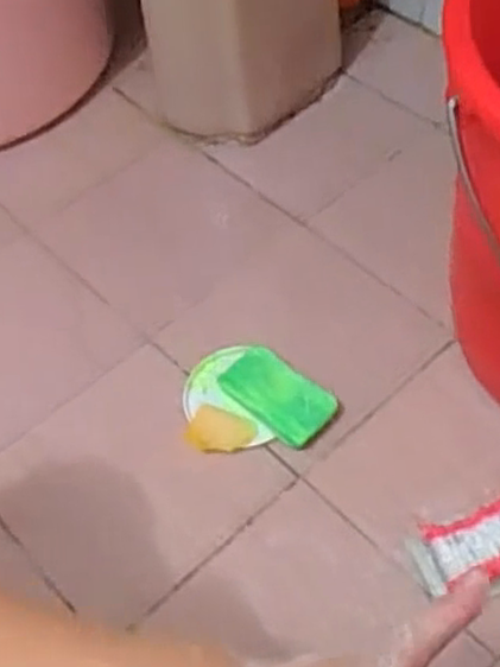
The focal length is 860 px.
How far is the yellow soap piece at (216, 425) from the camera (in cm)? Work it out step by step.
Edges: (185, 428), (256, 429)
Real span ≈ 6.0 cm
Span in the image = √((256 - 185)² + (429 - 428)²) = 71 px
Distance = focal length × real span / span in the image = 860 × 6.0 / 71 = 72.7 cm
